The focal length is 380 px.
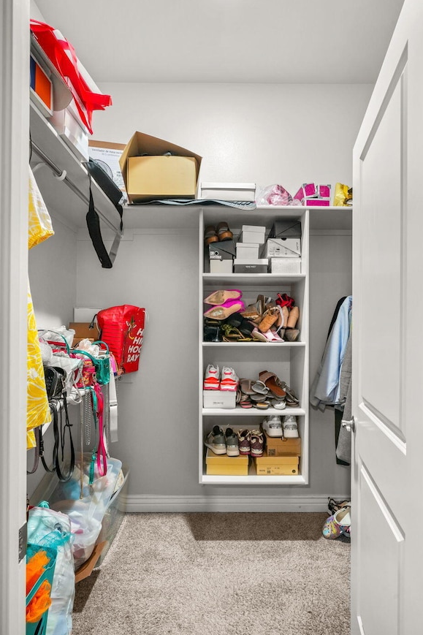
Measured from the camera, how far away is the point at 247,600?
5.41 feet

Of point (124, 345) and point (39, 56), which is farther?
point (124, 345)

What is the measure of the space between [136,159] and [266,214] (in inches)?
30.4

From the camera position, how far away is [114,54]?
7.51ft

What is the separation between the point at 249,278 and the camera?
2.31m

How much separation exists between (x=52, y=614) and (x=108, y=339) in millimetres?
1343

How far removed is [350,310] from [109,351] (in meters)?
1.45

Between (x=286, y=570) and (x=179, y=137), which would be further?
(x=179, y=137)

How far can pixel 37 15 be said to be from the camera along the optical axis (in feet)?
6.55

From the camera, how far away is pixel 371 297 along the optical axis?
1159 millimetres

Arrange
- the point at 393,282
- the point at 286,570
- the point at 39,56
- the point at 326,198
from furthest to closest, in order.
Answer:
the point at 326,198, the point at 286,570, the point at 39,56, the point at 393,282

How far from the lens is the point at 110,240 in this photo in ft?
8.41

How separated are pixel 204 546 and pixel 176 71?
9.20ft

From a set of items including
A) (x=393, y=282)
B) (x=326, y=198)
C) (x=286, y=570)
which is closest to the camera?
(x=393, y=282)

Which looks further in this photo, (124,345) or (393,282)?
(124,345)

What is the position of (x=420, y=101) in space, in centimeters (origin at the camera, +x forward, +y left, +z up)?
(76, -41, 42)

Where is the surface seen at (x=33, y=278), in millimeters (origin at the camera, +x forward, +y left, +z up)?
(1941, 891, 192)

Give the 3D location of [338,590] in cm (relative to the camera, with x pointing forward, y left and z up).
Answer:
(170, -58, -125)

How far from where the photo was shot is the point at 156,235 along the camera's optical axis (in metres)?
2.54

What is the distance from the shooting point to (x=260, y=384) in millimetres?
2339

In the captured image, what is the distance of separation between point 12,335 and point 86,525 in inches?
51.1

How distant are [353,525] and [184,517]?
134 centimetres

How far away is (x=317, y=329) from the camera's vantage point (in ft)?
8.34
